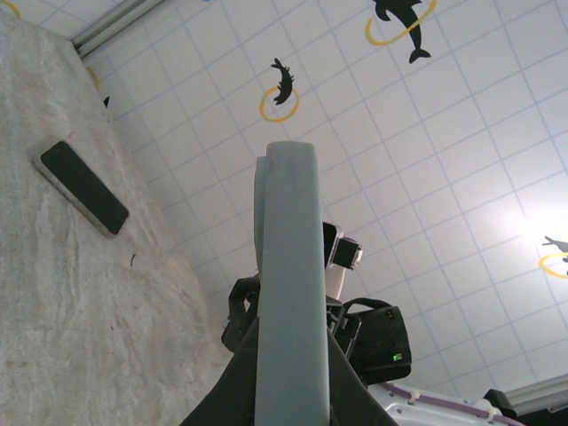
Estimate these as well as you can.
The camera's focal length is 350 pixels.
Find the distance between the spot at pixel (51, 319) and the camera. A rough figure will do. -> 15 inches
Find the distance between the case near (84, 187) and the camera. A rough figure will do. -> 20 inches
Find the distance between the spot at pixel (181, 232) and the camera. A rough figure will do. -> 30 inches
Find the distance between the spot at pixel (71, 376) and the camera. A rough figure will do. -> 14 inches
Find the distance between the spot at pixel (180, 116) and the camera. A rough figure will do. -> 28 inches
